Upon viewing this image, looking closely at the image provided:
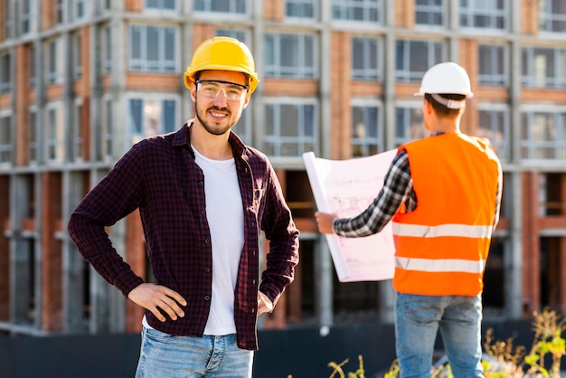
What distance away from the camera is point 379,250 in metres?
6.75

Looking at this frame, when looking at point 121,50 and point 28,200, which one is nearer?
point 121,50

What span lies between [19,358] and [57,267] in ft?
78.1

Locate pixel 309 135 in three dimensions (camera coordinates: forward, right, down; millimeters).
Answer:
(35312, 938, -1892)

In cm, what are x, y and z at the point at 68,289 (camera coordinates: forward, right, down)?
(3575, -764, 359)

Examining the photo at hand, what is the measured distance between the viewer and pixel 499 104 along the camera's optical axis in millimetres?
37594

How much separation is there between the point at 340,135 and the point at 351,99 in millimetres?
1466

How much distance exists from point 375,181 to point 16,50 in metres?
34.9

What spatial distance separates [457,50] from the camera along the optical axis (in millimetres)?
36594

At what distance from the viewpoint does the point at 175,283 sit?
4133mm

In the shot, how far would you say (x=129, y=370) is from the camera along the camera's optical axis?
1883cm

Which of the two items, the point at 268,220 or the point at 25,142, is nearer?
the point at 268,220

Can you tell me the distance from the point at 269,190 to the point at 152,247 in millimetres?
666

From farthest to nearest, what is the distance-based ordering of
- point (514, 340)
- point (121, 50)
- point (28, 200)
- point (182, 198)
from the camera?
point (28, 200)
point (121, 50)
point (514, 340)
point (182, 198)

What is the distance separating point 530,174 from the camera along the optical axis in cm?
3784

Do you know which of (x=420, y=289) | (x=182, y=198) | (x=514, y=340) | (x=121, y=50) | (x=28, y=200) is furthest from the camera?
(x=28, y=200)

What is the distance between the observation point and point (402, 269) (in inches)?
217

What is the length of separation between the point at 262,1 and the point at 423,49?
6484 mm

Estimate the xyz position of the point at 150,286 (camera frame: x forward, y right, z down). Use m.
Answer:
(4.05, -0.53, 0.39)

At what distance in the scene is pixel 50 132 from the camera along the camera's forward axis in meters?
37.6

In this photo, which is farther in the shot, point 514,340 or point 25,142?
point 25,142

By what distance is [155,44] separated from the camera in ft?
111

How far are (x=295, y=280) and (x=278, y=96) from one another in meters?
6.60
